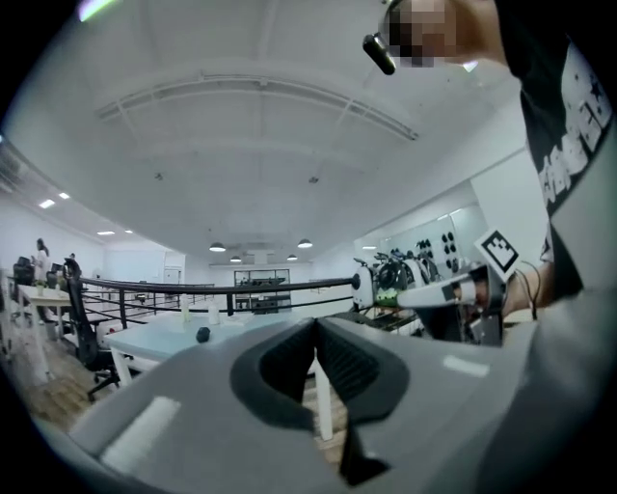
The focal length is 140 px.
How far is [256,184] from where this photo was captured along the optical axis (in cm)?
368.7

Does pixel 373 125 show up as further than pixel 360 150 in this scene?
No

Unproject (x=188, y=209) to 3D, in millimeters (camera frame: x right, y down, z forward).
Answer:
(-4148, -1260, 3956)

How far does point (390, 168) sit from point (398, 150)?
449 mm

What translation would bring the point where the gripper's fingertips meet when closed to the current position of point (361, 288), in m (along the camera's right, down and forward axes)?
(0.486, 0.368, 1.287)

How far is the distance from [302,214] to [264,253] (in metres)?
2.402

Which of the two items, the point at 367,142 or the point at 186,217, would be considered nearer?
the point at 367,142

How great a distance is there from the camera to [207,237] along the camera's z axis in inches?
217.72

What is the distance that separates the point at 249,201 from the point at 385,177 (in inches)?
156.26

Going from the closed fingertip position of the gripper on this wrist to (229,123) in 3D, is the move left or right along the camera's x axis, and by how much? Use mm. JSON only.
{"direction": "left", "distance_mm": 1442}

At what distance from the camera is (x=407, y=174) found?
2526 mm

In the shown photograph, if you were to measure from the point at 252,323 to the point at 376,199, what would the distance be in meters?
3.707

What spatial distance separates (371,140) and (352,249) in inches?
130.35

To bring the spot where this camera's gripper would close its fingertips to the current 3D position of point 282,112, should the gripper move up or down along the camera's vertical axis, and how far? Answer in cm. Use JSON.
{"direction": "up", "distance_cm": 229.7}

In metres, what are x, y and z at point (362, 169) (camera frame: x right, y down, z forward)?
(1.289, -1.977, 3.323)

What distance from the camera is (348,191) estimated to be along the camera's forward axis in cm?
438.2

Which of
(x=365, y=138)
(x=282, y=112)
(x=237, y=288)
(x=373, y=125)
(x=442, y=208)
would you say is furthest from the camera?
(x=442, y=208)

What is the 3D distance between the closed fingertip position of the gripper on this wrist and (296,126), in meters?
3.070

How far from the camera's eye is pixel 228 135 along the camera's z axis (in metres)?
2.111

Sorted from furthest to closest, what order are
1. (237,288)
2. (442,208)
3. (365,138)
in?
(442,208)
(365,138)
(237,288)

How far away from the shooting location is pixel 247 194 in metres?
4.026

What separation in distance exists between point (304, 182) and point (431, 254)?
437.4cm

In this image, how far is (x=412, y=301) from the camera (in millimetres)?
178

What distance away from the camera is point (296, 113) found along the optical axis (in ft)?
6.309

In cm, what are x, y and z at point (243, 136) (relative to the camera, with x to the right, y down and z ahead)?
(-129.7, -209.9, 221.5)

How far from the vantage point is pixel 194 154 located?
228.1 cm

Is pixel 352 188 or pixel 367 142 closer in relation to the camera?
pixel 367 142
